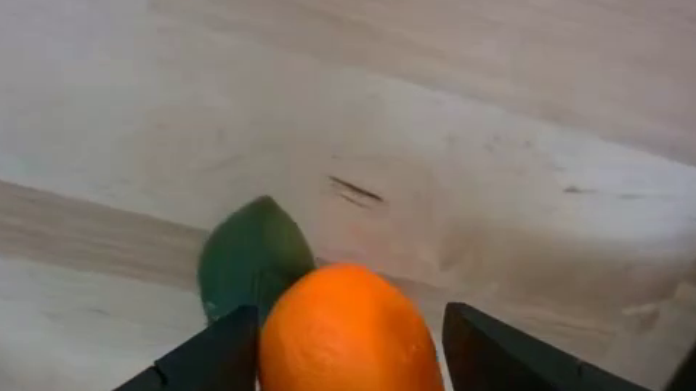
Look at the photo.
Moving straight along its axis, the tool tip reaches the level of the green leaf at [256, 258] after 0.4 in.
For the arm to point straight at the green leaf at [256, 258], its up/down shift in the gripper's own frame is 0.5 in up.
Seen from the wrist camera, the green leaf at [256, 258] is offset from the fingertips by 1.0 in left.
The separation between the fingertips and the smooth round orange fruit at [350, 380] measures 0.9 in.
